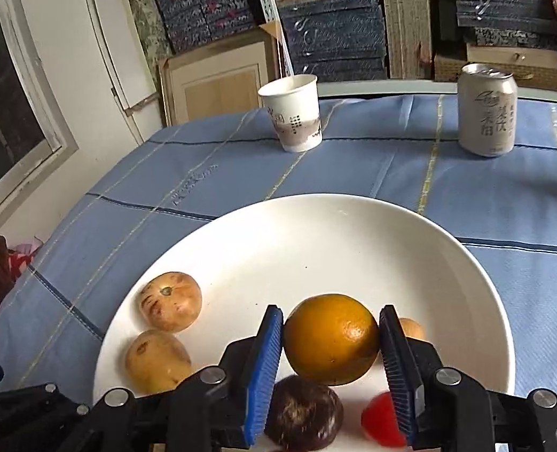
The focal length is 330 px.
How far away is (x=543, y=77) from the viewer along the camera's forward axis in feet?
2.501

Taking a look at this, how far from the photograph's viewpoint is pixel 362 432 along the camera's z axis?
0.142 meters

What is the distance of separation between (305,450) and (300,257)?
14.5 centimetres

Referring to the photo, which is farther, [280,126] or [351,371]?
[280,126]

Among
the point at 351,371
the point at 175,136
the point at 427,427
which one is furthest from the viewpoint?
the point at 175,136

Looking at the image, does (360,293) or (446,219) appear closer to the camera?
(360,293)

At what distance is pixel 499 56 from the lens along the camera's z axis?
81.0cm

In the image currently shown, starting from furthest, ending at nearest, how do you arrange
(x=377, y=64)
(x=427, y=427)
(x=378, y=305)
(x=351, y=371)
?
(x=377, y=64) > (x=378, y=305) > (x=351, y=371) > (x=427, y=427)

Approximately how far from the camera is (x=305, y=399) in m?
0.144

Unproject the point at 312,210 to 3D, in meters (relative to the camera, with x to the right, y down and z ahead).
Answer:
(0.027, -0.012, 0.256)

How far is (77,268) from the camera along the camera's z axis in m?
0.362

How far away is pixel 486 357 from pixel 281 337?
105mm

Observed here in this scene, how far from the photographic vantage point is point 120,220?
41.4 cm

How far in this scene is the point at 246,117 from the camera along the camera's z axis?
1.776ft

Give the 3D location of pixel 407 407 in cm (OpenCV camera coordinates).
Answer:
(3.0, 4.5, 6.8)

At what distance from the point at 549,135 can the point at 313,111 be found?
0.296 m

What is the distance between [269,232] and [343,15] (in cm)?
109.8

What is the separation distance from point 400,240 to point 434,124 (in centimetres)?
23.1

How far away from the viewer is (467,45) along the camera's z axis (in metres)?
0.852

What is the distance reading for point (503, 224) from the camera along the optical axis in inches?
8.62

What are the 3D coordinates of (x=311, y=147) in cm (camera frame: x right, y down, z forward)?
(4.0, -9.9, 40.3)

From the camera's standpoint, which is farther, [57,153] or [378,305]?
[57,153]

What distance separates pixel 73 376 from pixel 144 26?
1600 mm
